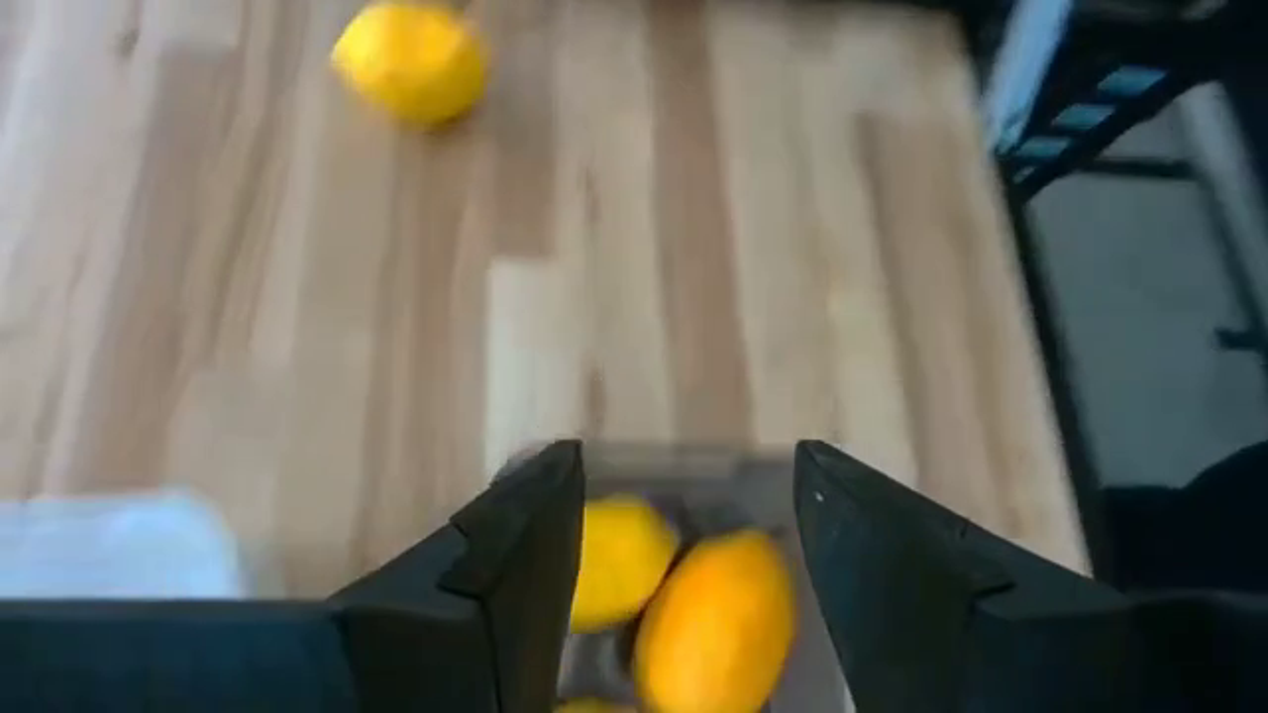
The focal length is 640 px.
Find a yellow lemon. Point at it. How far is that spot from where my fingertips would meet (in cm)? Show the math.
Where the fingertips would meet: pixel (698, 474), depth ~ 11.0 cm
Yellow lemon: pixel (627, 533), depth ~ 25.1 cm
Ahead = object depth - fingertip depth = 25.1 - 11.0 = 14.1 cm
Right of the fingertips ~ -1.5 cm
Down from the fingertips ~ 4.8 cm
Distance = sqrt(ahead**2 + right**2 + down**2) = sqrt(14.1**2 + (-1.5)**2 + 4.8**2) = 15.0 cm
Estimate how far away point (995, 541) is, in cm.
7.0
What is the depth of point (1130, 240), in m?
0.423
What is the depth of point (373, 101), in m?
0.318
